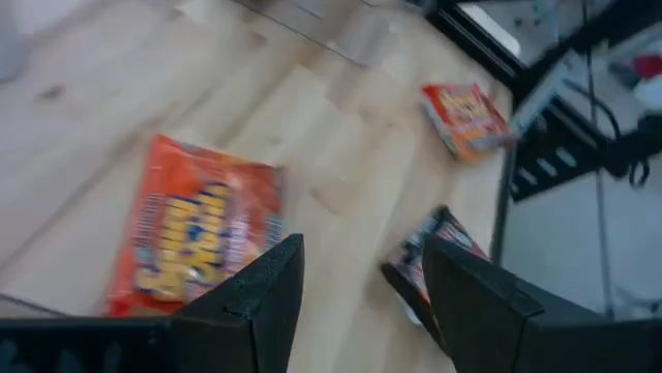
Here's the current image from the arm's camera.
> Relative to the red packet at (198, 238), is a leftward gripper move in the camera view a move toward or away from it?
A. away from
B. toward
B. toward
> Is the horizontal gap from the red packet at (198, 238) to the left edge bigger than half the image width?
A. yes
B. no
B. no
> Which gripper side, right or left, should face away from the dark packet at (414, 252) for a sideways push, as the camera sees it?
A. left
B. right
A. left
